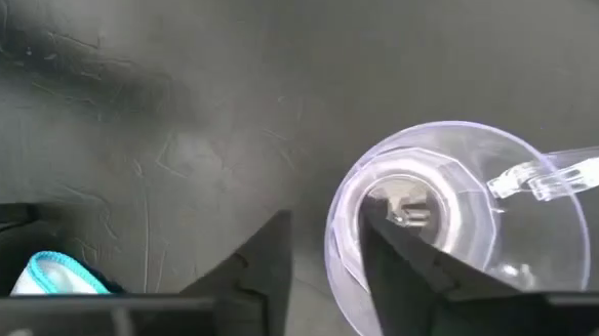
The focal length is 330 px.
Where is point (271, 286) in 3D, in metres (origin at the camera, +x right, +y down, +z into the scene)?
(-0.006, 0.024, 0.066)

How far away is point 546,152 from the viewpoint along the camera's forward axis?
0.173 m

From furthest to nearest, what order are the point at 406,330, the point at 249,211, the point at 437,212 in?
1. the point at 249,211
2. the point at 437,212
3. the point at 406,330

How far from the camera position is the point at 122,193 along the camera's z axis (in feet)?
0.639

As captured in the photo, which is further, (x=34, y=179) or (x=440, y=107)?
(x=34, y=179)

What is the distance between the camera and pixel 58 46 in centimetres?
20.6

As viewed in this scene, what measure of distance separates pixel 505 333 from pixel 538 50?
0.188m

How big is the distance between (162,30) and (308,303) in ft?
0.594

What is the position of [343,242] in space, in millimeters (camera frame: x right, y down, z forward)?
(23, 40, 179)

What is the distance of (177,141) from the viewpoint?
0.194m

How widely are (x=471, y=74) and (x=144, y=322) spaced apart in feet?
0.634

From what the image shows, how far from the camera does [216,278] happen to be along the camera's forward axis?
0.063m

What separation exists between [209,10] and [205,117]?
6.5 cm

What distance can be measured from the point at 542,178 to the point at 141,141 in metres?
0.217

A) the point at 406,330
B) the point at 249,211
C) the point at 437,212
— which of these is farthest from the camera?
the point at 249,211

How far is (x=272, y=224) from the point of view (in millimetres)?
93

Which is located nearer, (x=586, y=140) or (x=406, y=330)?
(x=406, y=330)

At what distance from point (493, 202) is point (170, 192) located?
17.3cm

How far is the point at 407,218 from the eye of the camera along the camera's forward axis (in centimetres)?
16.5

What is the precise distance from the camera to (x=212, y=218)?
7.42 inches

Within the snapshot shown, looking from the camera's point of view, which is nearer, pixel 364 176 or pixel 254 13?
pixel 364 176

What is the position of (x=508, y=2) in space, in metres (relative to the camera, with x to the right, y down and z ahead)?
(0.113, -0.090, 0.180)

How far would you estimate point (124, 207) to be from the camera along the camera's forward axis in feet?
0.636
